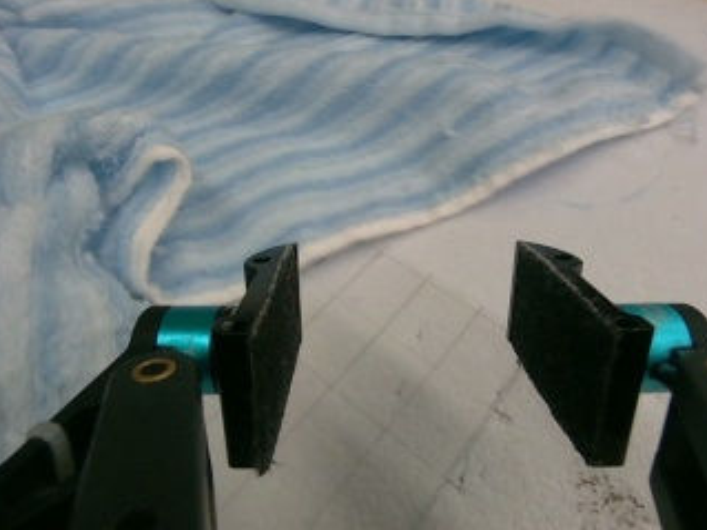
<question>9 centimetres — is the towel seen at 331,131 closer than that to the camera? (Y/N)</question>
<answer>N</answer>
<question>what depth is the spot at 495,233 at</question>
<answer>17.1 centimetres</answer>
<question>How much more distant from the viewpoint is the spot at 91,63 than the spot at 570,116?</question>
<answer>3.2 centimetres</answer>
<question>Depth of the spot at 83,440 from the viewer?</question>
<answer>6.4 centimetres</answer>
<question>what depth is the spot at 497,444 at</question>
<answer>12.7 centimetres</answer>
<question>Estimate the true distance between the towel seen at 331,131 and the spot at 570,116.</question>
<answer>10.1 centimetres</answer>
